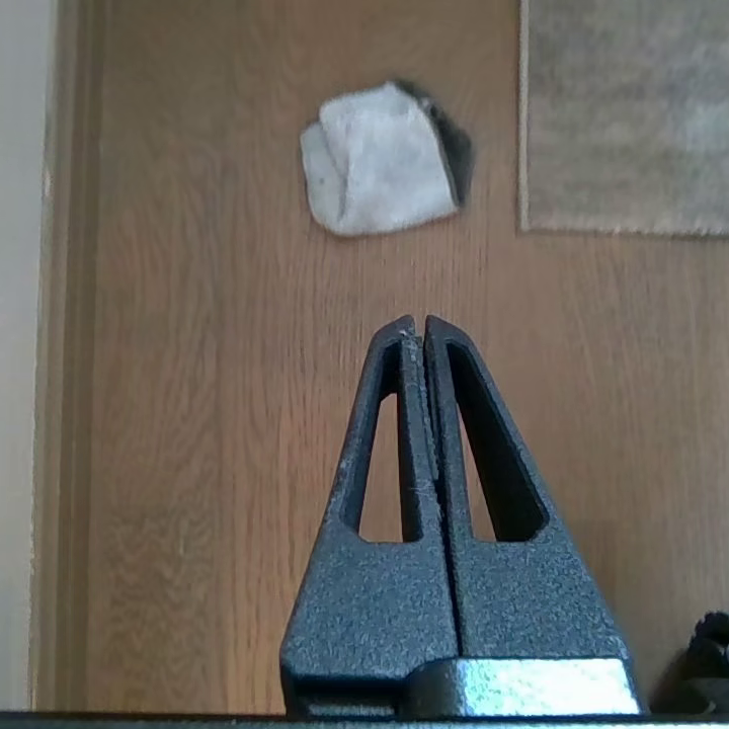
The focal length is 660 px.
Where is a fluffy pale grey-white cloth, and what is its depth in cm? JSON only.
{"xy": [378, 175], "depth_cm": 58.2}
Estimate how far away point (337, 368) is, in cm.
62.3
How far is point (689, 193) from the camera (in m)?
0.61
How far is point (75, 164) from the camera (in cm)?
58.2
